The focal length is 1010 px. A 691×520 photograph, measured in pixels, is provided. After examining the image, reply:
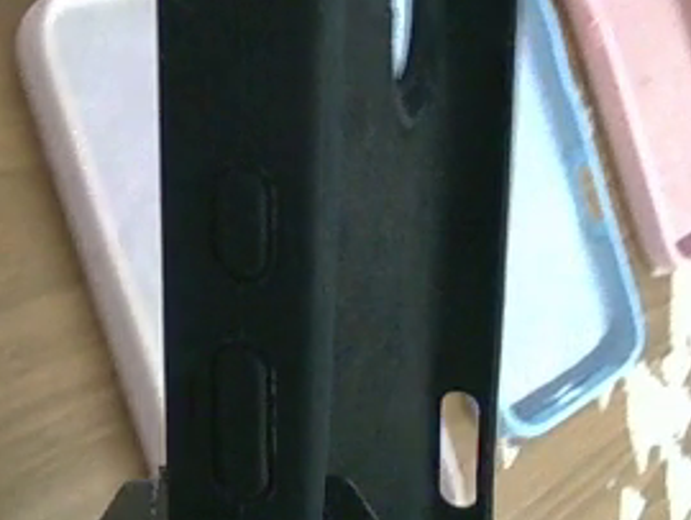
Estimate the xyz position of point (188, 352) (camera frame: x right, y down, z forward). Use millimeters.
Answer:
(-11, 6, 67)

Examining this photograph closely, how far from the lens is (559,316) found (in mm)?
310

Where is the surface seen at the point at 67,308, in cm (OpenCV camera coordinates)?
(-5.7, 1.0, 20.1)

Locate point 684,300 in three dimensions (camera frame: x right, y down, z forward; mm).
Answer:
(118, 14, 370)

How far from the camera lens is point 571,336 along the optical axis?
313 mm

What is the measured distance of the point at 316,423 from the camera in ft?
0.22

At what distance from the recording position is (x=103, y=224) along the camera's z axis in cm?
20.1

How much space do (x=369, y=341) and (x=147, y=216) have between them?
0.352 feet

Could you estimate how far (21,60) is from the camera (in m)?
0.20

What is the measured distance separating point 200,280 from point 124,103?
0.15 metres

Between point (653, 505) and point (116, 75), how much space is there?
0.23 m

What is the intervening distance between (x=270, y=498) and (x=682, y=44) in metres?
0.36

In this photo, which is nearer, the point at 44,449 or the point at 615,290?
the point at 44,449

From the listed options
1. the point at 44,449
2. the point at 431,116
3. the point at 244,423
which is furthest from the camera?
the point at 44,449

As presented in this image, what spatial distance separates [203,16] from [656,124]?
33.0 cm

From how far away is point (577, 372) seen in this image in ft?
1.02

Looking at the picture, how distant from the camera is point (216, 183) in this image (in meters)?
0.06

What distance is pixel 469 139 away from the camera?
13.2 cm

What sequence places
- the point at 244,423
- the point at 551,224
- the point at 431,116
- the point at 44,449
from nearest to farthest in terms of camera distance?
the point at 244,423 → the point at 431,116 → the point at 44,449 → the point at 551,224

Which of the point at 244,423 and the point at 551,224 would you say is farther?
the point at 551,224

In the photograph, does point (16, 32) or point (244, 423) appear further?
point (16, 32)

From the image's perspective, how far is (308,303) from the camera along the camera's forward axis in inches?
2.53
